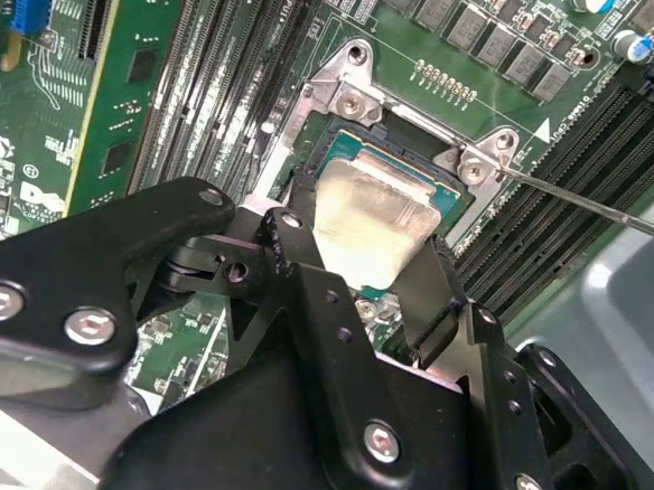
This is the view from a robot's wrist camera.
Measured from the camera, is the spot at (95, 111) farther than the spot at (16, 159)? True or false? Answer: false
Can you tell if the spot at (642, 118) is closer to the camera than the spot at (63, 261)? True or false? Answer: false
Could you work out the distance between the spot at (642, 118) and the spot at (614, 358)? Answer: 8.0 cm
